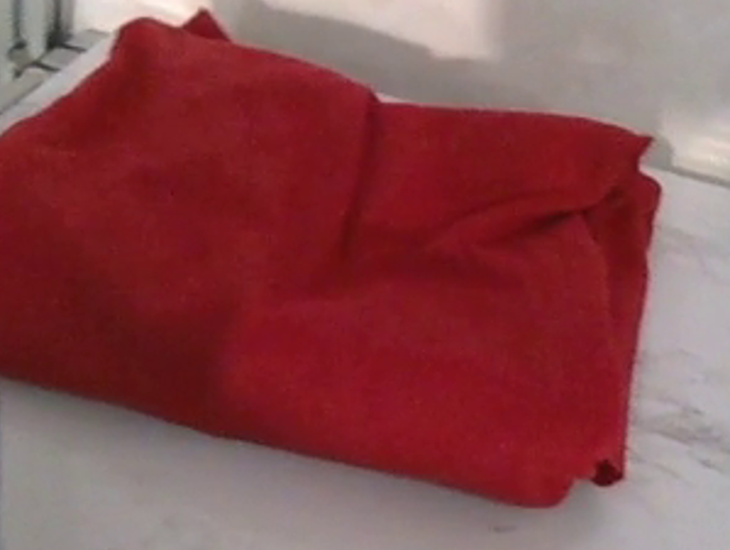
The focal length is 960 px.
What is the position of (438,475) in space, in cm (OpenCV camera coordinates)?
(2.1, 5.8, 27.6)

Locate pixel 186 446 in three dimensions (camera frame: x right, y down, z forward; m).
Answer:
(-0.052, 0.051, 0.282)

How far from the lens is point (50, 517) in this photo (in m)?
0.253

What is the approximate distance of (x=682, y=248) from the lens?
437mm

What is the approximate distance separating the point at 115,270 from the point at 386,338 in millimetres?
83

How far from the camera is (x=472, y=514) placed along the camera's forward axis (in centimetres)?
28.0

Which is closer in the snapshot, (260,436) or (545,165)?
(260,436)

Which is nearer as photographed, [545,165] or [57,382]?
[57,382]

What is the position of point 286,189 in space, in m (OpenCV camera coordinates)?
(-0.027, -0.029, 0.332)

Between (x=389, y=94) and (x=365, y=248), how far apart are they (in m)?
0.206

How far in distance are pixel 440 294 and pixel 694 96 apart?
244 mm

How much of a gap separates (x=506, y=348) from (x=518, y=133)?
0.397ft

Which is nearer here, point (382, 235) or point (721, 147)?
point (382, 235)

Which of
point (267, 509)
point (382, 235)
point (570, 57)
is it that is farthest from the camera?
point (570, 57)

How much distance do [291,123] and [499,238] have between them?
89 millimetres

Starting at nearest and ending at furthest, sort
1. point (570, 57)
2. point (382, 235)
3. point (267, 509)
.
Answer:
point (267, 509) → point (382, 235) → point (570, 57)

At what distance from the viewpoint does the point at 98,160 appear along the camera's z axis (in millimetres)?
333

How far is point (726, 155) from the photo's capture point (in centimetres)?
50.2

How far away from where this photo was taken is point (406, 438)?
273 millimetres

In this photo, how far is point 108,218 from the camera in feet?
0.991

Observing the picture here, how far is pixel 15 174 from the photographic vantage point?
31.7 centimetres

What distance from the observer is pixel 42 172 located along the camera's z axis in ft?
1.049

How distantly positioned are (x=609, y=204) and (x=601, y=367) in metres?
0.111
